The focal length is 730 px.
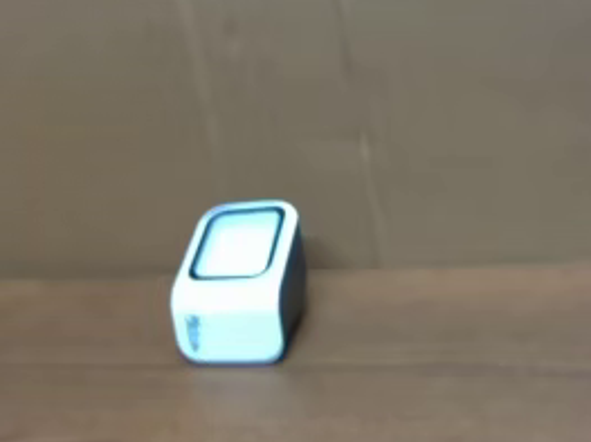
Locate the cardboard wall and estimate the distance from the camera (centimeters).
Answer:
[508,21], 56.9 centimeters

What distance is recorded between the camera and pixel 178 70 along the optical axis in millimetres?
678

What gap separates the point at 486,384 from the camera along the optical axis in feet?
1.597

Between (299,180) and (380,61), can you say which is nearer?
(380,61)

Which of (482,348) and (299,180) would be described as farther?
(299,180)

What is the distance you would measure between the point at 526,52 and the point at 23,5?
0.471 metres

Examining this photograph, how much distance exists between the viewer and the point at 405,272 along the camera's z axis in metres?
0.664

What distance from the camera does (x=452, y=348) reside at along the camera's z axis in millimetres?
534

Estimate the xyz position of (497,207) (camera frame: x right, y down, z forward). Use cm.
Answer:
(17.3, -1.1, 62.9)

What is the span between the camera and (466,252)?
655 mm

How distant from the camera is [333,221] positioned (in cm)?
68.6

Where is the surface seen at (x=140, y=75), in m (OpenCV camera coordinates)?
(-0.148, -0.139, 0.694)

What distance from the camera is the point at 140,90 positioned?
2.298 ft

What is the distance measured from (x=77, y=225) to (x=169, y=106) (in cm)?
19.2

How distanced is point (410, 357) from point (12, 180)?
19.71 inches

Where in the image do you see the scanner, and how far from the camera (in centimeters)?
(237,283), 55.8 centimeters

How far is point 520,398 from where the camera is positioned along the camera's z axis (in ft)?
1.536

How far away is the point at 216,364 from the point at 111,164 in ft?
0.898

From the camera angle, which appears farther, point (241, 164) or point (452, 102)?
point (241, 164)
